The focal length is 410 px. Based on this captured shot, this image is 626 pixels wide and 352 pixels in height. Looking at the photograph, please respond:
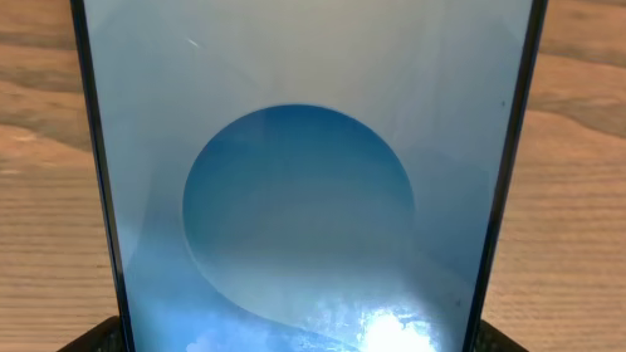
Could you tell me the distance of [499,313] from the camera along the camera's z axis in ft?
0.47

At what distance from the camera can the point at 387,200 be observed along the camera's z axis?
0.07 meters

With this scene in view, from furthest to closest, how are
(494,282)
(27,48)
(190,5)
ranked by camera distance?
(494,282) > (27,48) > (190,5)

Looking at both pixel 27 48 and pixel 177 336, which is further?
pixel 27 48

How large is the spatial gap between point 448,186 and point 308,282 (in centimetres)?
3.1

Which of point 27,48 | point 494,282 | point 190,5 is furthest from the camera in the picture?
point 494,282

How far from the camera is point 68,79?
0.11m

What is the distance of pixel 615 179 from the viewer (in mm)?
126

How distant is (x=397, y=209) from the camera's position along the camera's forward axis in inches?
2.89

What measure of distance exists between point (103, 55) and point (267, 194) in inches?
1.35

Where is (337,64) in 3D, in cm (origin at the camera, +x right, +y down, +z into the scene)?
(0.4, -1.8, 6.6)

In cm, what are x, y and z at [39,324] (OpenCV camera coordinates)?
(-9.7, 5.3, 13.9)

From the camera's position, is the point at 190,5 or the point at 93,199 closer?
the point at 190,5

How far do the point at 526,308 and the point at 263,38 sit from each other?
0.13m

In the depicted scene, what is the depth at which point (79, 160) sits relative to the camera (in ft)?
0.39

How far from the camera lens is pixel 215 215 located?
0.07 meters

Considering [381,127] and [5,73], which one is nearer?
[381,127]

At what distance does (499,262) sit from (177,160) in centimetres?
11.2

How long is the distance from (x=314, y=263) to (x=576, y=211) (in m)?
0.10

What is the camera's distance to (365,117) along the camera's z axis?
0.07 metres

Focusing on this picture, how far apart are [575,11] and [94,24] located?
0.11 meters

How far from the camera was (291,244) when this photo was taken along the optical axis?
0.245 feet

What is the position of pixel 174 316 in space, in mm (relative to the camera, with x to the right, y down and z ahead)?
(-28, 28, 79)
